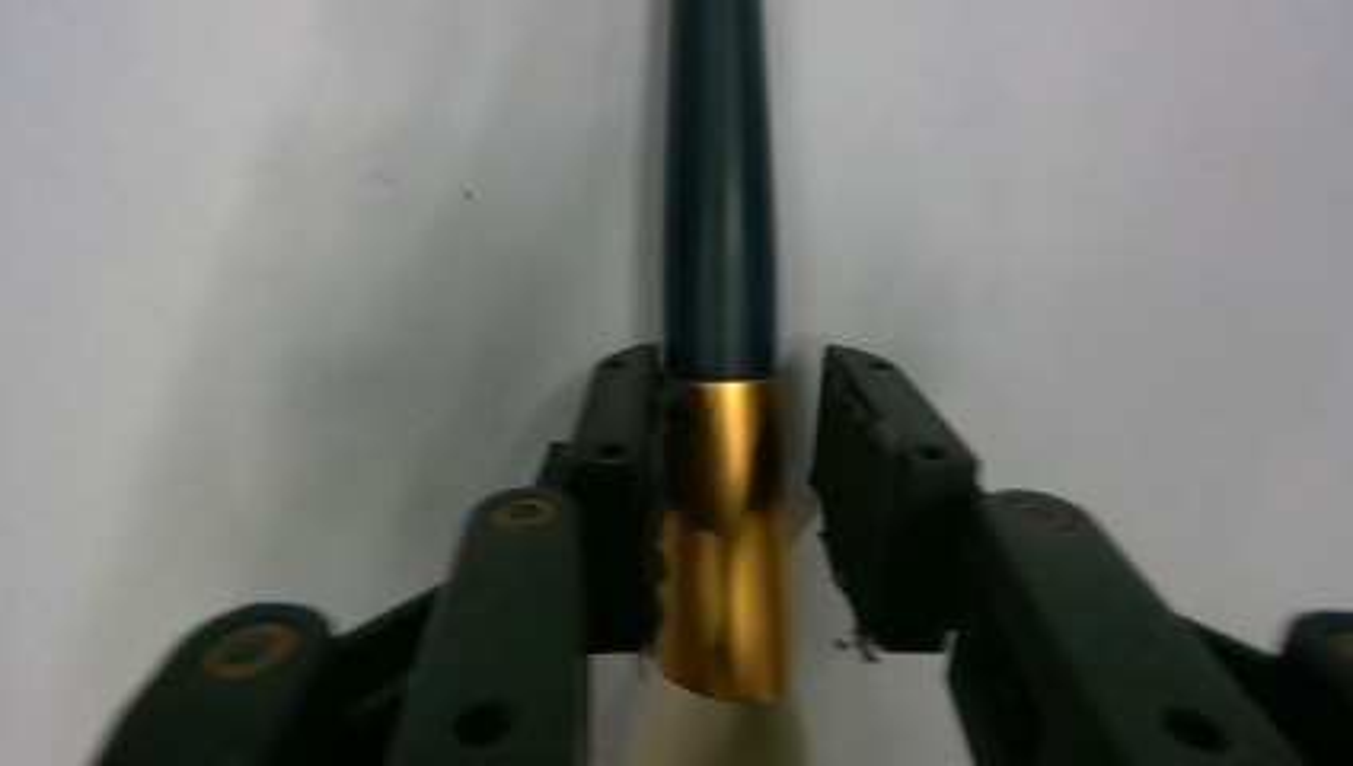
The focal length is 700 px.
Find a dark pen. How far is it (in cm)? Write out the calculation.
Pixel: (719, 193)
Opposite edges: (665, 351), (777, 351)
Size in the image = 777 - 665 = 112 px
Real size ≈ 1.4 cm
Distance from the camera = focal length · real size / size in the image = 700 · 1.4 / 112 = 8.7 cm
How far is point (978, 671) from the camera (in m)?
0.067
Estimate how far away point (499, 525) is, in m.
0.066
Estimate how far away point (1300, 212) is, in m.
0.103
